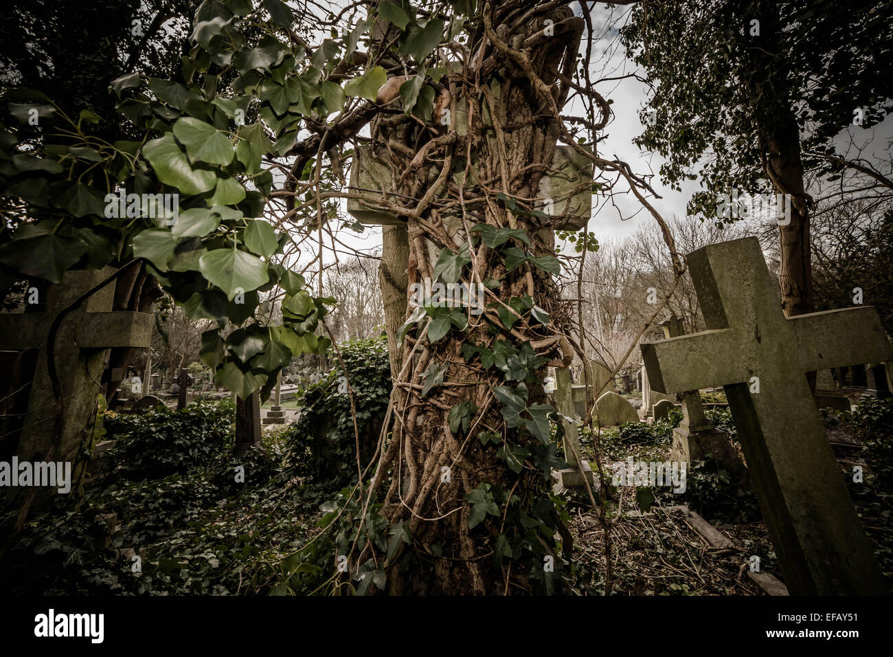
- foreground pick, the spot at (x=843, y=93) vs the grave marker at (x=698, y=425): the spot at (x=843, y=93)
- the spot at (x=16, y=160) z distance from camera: 0.80 m
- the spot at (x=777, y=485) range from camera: 1.19 m
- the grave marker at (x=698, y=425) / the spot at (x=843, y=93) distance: 2.25 m
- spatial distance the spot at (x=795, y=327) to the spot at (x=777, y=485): 0.48 m
